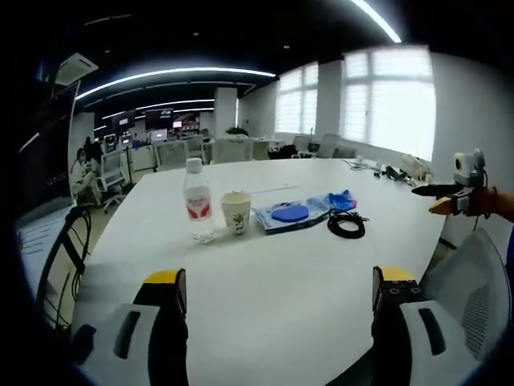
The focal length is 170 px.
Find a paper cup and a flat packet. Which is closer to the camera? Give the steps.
Paper cup: pixel (236, 213), depth ≈ 35.6 cm
Flat packet: pixel (291, 215), depth ≈ 45.7 cm
Comparison: 35.6 < 45.7
Closer to the camera: paper cup
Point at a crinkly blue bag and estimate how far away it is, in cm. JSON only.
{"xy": [341, 200], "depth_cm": 56.5}
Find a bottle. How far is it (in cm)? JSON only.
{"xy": [196, 211], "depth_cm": 30.7}
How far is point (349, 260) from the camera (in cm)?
30.9
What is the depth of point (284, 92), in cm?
404.5
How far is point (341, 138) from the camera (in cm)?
276.0
